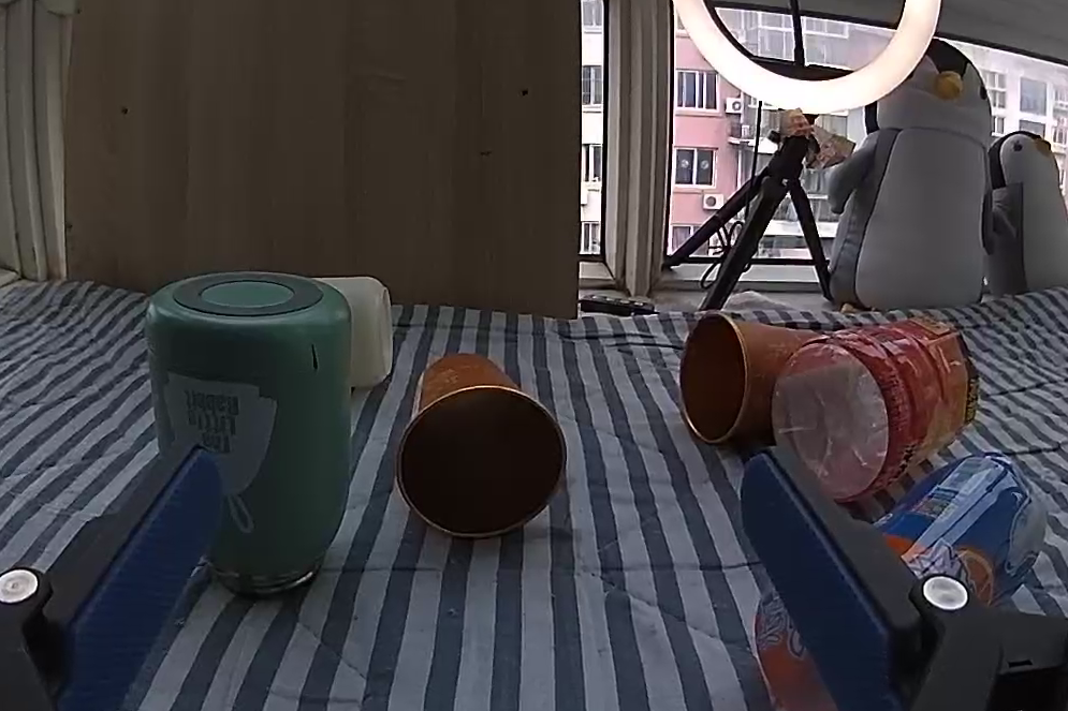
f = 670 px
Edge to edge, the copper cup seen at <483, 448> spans 7.1cm.
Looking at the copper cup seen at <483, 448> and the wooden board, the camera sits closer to the copper cup.
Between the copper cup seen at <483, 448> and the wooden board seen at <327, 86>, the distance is 41.9cm.
